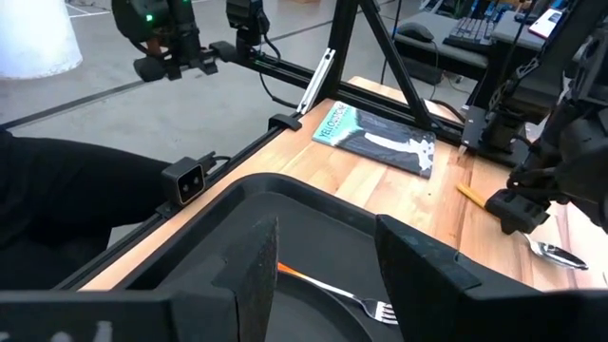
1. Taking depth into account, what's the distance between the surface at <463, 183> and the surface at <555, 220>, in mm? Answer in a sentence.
The surface at <463, 183> and the surface at <555, 220> are 144 millimeters apart.
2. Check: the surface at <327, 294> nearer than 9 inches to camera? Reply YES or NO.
NO
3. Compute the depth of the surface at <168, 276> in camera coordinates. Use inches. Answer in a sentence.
The surface at <168, 276> lies at roughly 12.5 inches from the camera.
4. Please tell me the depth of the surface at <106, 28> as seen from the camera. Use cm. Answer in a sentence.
The surface at <106, 28> sits 321.4 centimeters from the camera.
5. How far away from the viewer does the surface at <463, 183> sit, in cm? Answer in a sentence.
The estimated depth of the surface at <463, 183> from the camera is 52.4 centimeters.
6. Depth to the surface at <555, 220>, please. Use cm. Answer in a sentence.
The distance from the camera to the surface at <555, 220> is 48.3 centimeters.
